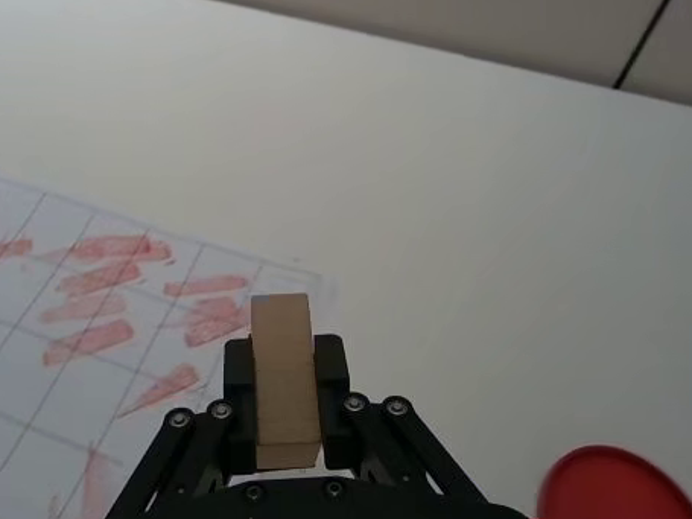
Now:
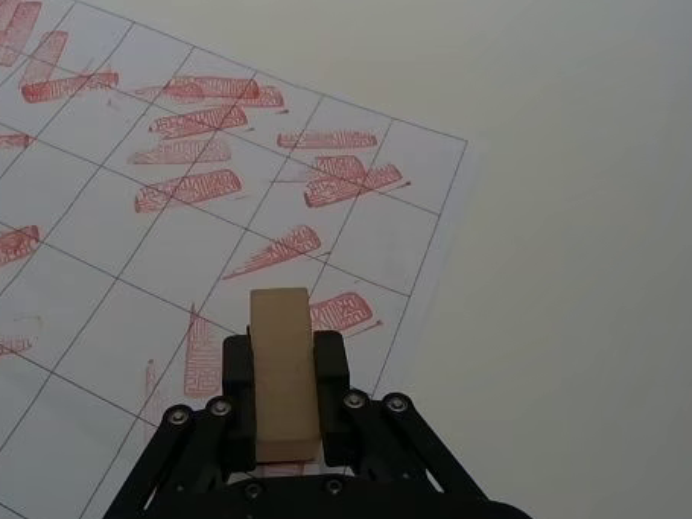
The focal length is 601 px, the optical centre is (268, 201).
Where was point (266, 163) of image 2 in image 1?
[155, 311]
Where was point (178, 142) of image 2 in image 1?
[82, 298]
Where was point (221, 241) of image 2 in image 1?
[116, 384]
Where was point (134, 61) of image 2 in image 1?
[44, 229]
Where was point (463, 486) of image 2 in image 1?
on the gripper
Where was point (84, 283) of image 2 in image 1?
[0, 433]
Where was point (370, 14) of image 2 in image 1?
[242, 169]
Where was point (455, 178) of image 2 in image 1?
hidden
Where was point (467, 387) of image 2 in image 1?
hidden
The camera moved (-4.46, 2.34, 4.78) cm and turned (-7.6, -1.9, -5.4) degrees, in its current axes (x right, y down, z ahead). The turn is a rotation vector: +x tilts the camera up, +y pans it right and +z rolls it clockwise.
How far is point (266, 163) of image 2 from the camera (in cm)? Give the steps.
Match in image 1: (155, 311)
Lens distortion: small
Corrected for the turn = (155, 311) rotated by (7.6, 1.9, 5.4) degrees = (171, 220)
Disparity in x = 171 − 266 = -95 px
Pixels from centre = 171 − 268 = -97 px
Depth = (focal length × move right − pixels from centre × move ahead) / disparity = (601 × (-4.46) − (-97) × 4.78) / (-95) = (-2680.46 − (-463.66)) / (-95) = -2216.8 / (-95) = 23.3 cm
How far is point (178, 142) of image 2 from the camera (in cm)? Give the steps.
Match in image 1: (82, 298)
Lens distortion: small
Corrected for the turn = (82, 298) rotated by (7.6, 1.9, 5.4) degrees = (101, 200)
Disparity in x = 101 − 178 = -77 px
Pixels from centre = 101 − 268 = -167 px
Depth = (focal length × move right − pixels from centre × move ahead) / disparity = (601 × (-4.46) − (-167) × 4.78) / (-77) = (-2680.46 − (-798.26)) / (-77) = -1882.2 / (-77) = 24.4 cm
